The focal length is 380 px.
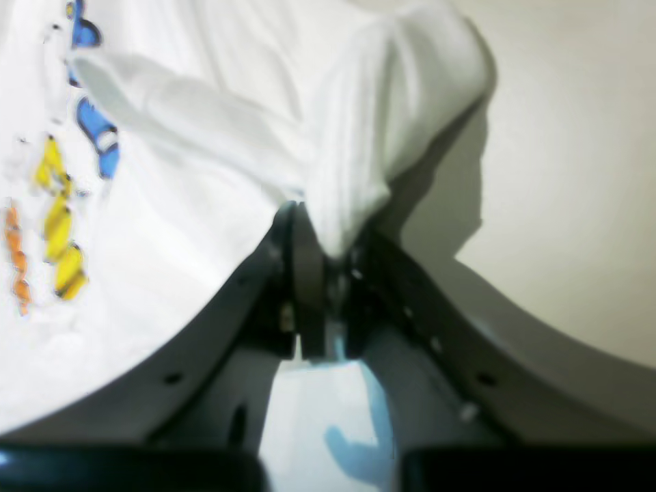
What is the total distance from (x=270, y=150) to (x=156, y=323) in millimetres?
121

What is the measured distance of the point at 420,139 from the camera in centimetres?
9.6

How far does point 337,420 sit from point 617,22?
14.4 cm

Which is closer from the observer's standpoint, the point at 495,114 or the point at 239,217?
the point at 495,114

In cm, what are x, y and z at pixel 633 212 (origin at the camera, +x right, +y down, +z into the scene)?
(6.8, -0.8, 7.9)

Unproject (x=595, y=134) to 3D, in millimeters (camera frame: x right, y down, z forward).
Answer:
(61, -26, 82)

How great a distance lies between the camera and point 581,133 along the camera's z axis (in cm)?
8.4

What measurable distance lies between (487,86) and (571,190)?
0.111ft

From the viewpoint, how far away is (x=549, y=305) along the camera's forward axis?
9.2cm

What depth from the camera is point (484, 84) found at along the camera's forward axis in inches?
3.69

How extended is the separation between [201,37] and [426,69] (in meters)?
0.106

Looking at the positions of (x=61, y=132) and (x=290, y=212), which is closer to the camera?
(x=290, y=212)

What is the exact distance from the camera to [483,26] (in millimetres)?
95

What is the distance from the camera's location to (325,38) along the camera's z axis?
123 mm

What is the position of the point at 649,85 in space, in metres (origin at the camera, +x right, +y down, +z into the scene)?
(0.069, -0.035, 0.076)

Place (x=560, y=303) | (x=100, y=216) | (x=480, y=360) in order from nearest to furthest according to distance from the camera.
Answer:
(x=480, y=360)
(x=560, y=303)
(x=100, y=216)

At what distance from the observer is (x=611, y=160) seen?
8.0cm

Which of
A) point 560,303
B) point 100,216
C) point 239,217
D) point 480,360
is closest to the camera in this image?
point 480,360

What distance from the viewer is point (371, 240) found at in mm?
99

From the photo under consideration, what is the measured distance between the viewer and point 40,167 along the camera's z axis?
1.007 ft

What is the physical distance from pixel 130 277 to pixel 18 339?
9.55 inches

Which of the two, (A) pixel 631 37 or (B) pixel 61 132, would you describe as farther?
(B) pixel 61 132

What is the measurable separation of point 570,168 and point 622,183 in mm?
11
